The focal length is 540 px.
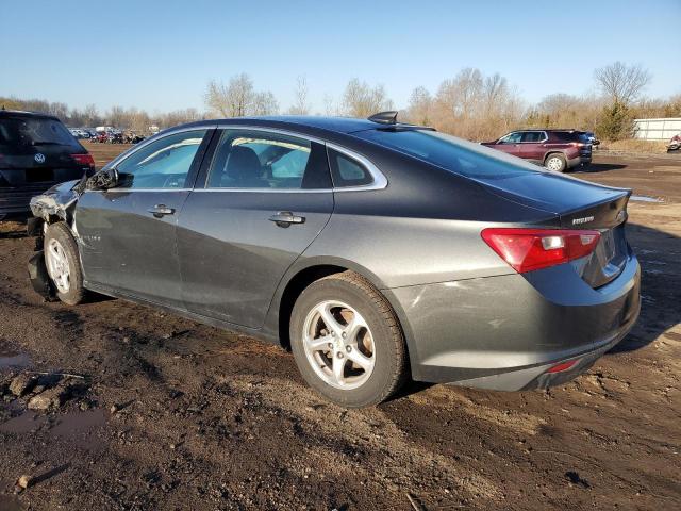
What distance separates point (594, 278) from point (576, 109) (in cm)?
7181

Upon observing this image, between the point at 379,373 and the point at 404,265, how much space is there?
23.9 inches

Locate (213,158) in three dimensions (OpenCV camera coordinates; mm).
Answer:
(-868, -664, 3711)

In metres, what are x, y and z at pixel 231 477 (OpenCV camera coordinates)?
(-0.50, 1.01, 2.47)

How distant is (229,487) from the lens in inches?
94.7

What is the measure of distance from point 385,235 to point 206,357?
5.73ft

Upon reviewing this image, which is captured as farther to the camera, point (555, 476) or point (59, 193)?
point (59, 193)

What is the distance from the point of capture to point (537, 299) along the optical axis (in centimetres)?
247

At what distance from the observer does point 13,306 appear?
4.89 m

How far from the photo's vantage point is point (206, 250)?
3500mm

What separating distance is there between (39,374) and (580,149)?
20950mm

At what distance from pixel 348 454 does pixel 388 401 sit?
0.58 meters

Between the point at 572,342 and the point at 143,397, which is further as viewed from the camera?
the point at 143,397

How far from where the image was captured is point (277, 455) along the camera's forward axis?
8.68ft

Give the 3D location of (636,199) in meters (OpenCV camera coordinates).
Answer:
(6.62, -1.25, 12.15)

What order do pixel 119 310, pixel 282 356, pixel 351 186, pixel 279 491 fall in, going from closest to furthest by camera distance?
pixel 279 491 → pixel 351 186 → pixel 282 356 → pixel 119 310

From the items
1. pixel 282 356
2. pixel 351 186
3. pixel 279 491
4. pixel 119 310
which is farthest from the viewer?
pixel 119 310

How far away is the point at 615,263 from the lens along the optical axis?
2949mm

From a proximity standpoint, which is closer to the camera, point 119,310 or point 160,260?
point 160,260

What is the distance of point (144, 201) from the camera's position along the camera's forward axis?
3953mm

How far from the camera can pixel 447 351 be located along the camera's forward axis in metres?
2.68

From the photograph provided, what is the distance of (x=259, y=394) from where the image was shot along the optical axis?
3258 mm

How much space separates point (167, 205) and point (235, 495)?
2111mm
